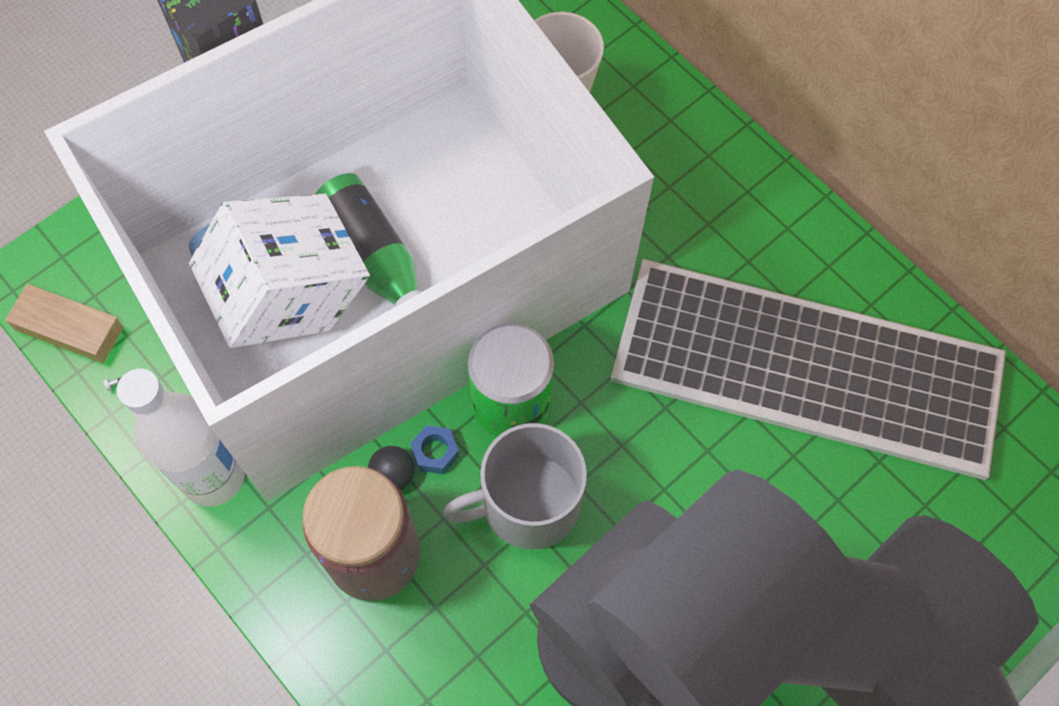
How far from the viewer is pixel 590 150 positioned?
1018 millimetres

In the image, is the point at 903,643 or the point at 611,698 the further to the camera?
the point at 611,698

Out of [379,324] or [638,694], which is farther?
[379,324]

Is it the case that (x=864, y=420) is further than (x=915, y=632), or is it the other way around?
(x=864, y=420)

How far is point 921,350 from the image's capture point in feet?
3.67

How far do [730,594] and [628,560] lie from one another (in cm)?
16.4

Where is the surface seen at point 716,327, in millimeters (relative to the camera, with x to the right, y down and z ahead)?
(179, -24, 1127)

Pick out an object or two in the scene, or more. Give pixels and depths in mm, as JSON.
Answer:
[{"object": "box", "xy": [277, 268], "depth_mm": 973}, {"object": "mug", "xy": [527, 487], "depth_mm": 1075}]

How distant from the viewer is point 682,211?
1.19 metres

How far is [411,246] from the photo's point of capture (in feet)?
3.83

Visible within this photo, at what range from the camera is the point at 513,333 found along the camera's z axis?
1.02 m

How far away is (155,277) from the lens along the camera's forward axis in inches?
45.34

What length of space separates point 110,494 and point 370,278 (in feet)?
3.02

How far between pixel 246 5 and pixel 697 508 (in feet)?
2.10

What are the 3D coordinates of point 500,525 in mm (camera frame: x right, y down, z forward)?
(-25, 149, 1014)

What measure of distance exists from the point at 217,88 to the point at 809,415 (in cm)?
61.0

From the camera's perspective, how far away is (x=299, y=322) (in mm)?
1038

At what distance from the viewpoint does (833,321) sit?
1128 mm
